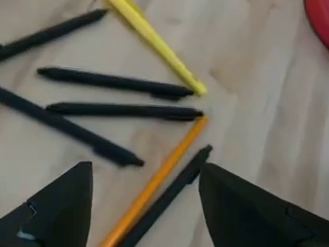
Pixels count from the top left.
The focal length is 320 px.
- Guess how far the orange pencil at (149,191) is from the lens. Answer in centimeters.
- about 28.7 cm
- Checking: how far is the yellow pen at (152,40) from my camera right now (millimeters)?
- about 343 mm
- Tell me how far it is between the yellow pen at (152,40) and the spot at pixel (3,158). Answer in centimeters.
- about 19.7 cm
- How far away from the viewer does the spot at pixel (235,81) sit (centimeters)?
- about 40.1 cm
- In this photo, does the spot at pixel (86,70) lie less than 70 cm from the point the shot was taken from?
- yes
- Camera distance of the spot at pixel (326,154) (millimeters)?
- about 435 mm
